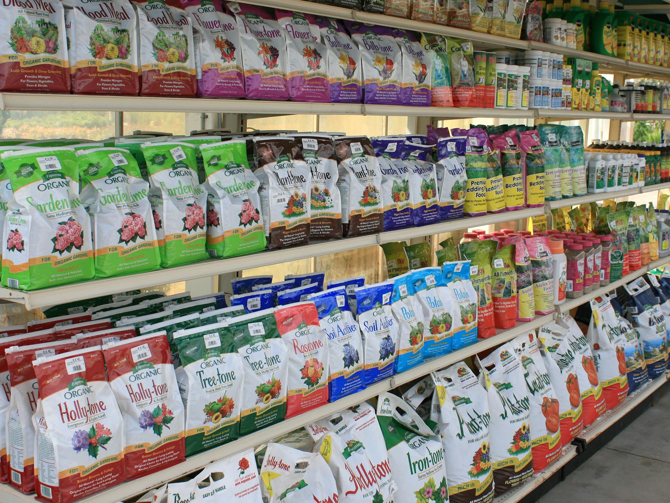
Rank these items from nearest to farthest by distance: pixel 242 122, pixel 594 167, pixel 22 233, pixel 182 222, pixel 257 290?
pixel 22 233, pixel 182 222, pixel 257 290, pixel 242 122, pixel 594 167

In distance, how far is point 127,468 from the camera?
177cm

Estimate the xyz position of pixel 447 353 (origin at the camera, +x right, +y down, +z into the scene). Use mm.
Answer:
(501, 454, 2908)

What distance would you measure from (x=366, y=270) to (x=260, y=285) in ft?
11.6

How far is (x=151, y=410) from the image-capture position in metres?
1.80

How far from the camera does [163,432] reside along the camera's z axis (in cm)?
183

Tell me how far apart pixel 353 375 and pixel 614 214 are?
2.74 meters

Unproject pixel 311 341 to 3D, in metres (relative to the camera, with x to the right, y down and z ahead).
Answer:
(-0.08, 0.31, 2.25)

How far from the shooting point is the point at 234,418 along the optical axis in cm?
202

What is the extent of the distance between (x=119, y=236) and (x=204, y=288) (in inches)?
86.4

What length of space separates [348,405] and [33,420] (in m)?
1.10

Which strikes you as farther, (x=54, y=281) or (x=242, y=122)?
(x=242, y=122)

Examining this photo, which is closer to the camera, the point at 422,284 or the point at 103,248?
the point at 103,248

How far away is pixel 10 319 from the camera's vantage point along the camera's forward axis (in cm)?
439

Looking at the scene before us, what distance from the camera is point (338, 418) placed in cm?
245

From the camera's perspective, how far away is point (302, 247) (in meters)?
2.28

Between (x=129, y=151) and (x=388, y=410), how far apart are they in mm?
1427

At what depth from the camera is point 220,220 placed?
6.62 feet

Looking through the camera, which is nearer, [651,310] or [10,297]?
[10,297]

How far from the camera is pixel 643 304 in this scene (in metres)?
4.51

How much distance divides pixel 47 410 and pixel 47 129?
130 inches

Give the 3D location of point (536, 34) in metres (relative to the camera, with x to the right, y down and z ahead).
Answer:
(1.11, -1.19, 3.59)

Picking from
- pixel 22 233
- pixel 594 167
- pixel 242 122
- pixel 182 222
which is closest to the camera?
pixel 22 233
